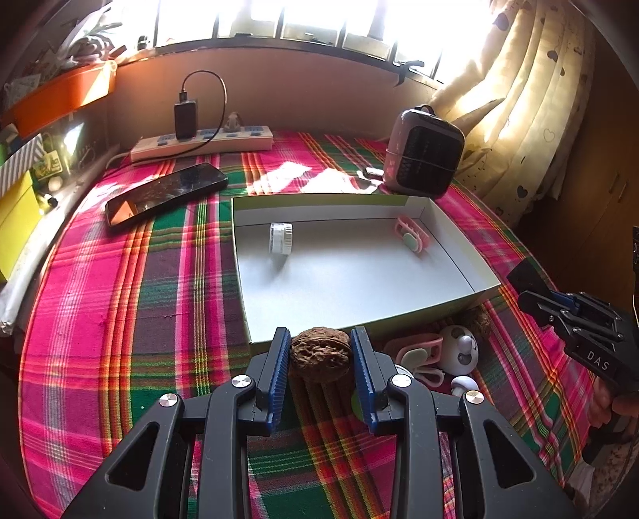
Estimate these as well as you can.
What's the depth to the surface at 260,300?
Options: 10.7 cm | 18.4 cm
18.4 cm
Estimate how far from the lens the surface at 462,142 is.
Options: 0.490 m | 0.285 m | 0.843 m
0.285 m
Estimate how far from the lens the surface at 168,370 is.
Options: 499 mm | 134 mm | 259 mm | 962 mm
134 mm
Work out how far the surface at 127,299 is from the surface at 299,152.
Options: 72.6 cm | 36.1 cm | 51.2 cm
36.1 cm
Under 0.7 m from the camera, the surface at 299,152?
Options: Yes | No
Yes
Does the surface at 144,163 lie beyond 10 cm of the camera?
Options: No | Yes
Yes
